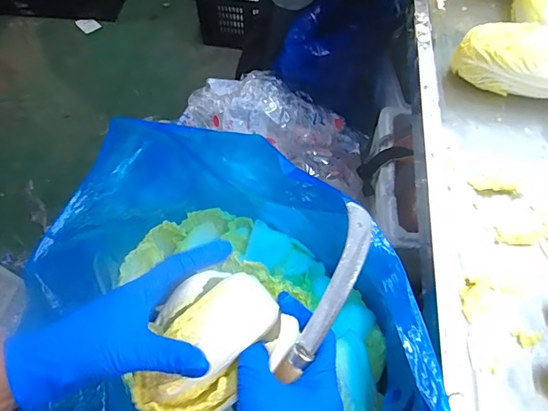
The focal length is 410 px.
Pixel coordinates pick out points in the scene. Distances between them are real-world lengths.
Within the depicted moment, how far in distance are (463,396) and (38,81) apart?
1995mm

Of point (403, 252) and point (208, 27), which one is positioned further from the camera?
point (208, 27)

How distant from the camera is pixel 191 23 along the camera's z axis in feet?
6.304

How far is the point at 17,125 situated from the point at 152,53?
0.664 meters

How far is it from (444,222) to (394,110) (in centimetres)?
61.7

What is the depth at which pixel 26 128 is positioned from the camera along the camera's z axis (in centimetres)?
165.0

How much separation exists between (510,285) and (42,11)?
2.329m

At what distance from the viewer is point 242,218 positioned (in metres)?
0.597

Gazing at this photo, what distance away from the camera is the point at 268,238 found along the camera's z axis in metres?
0.585

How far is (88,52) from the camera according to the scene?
192.4 cm

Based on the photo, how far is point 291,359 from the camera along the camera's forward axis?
29.3cm

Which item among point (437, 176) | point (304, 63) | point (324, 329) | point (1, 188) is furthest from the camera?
point (1, 188)

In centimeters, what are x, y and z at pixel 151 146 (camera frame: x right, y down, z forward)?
(-12.9, -6.2, 42.9)

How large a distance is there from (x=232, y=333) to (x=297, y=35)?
77.9 cm

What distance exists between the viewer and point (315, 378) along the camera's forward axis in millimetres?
276

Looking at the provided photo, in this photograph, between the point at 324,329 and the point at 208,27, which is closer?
the point at 324,329

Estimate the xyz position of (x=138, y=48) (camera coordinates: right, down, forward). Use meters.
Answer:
(-0.642, -0.743, 1.931)

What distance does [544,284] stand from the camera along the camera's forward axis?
38.2 centimetres

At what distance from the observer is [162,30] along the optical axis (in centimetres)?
195.8

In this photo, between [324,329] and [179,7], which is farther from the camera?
[179,7]

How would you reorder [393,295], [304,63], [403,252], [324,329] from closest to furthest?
[324,329] → [393,295] → [403,252] → [304,63]

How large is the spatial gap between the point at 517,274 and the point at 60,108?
71.16 inches

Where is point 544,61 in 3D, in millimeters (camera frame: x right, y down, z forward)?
(298, -158, 446)
